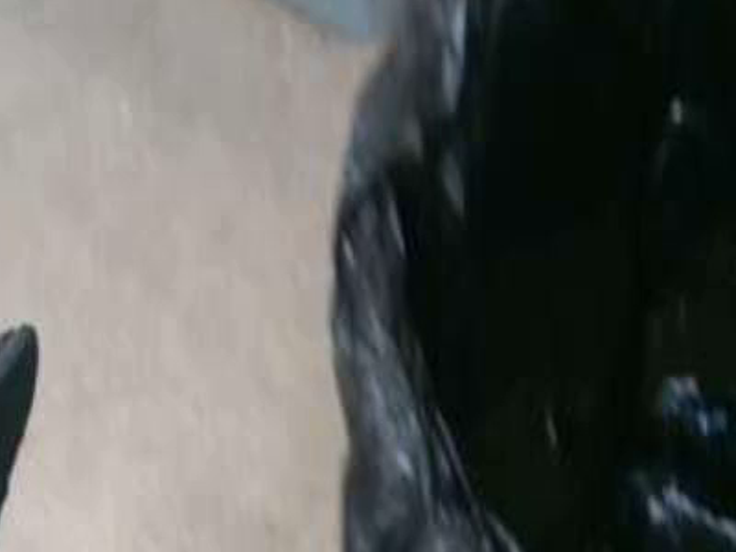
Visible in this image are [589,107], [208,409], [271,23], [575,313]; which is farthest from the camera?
[271,23]

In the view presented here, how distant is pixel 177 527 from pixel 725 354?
262mm

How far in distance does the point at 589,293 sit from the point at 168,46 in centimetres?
36.1

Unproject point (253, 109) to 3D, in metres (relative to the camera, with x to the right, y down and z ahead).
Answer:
(-0.074, -0.079, 0.583)

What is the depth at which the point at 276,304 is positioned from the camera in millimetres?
510

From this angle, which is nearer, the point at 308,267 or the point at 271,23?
the point at 308,267

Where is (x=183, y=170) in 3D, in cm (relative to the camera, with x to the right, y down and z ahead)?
(-11.5, -4.9, 56.2)

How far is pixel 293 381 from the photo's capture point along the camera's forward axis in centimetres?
48.5

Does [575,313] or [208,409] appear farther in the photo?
[208,409]

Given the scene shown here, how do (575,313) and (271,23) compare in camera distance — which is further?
(271,23)

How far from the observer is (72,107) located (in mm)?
593

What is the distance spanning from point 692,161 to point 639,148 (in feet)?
0.072

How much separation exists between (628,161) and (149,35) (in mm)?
389

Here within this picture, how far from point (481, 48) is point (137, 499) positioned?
11.01 inches

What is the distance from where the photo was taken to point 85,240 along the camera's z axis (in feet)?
1.771

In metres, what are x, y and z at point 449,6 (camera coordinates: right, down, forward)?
(0.023, -0.057, 0.261)

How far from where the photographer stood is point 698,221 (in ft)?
1.152

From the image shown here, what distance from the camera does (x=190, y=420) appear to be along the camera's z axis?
0.476 metres

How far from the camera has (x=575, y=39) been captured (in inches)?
11.36

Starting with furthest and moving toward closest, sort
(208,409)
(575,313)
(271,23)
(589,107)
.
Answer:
(271,23) > (208,409) > (575,313) > (589,107)

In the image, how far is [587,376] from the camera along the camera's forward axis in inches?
14.90

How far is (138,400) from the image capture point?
48.4 centimetres
